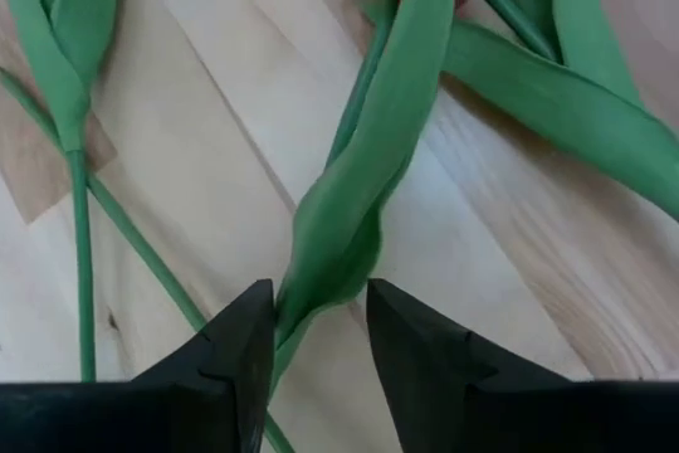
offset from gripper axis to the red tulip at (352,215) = 7 millimetres right; 22 millimetres up
